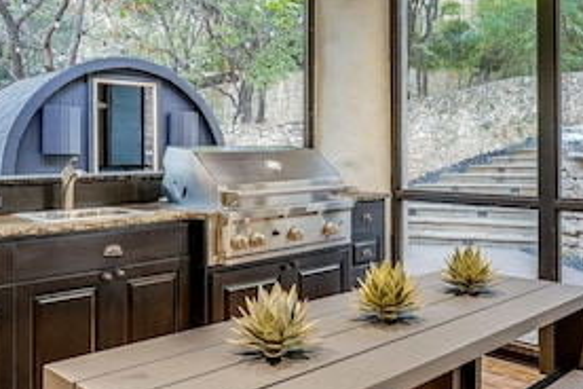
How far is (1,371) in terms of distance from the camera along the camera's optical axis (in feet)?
8.40

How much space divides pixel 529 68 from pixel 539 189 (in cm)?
71

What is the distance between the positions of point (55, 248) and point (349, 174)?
217cm

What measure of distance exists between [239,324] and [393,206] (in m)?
2.69

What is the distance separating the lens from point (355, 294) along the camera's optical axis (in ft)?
7.05

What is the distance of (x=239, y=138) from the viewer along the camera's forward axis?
14.1 feet

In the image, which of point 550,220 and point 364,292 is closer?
point 364,292

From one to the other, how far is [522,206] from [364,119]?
124 centimetres

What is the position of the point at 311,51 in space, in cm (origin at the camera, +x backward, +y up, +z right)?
(-447, 104, 16)

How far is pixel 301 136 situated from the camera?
14.8 feet

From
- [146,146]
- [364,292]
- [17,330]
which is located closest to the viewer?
[364,292]

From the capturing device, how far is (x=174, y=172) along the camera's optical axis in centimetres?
346

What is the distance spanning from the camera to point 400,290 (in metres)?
1.96

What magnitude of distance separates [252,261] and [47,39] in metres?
1.60

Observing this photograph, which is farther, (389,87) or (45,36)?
(389,87)

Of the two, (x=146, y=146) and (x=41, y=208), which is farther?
(x=146, y=146)

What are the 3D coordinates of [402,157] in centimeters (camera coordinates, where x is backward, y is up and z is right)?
(-424, 26, 78)

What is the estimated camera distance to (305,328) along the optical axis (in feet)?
5.48

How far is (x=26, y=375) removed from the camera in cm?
263

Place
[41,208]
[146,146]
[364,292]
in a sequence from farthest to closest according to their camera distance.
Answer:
[146,146] → [41,208] → [364,292]

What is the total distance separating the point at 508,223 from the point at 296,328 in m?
2.39

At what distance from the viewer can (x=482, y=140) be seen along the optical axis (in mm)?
3803

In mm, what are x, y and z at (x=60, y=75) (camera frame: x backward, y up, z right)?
(-3504, 659, -1242)
